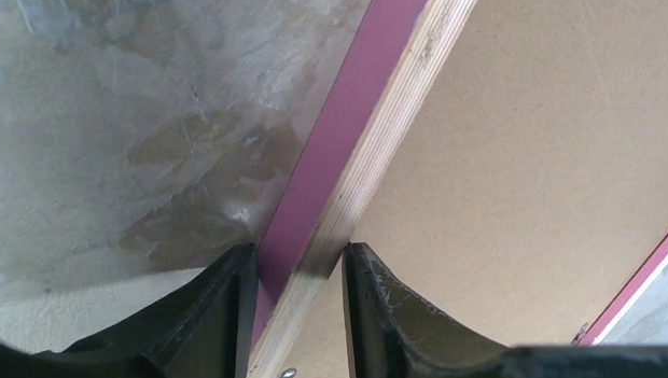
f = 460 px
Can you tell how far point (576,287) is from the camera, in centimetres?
32.7cm
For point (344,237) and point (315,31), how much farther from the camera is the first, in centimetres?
3.1cm
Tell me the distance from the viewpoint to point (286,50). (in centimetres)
11.8cm
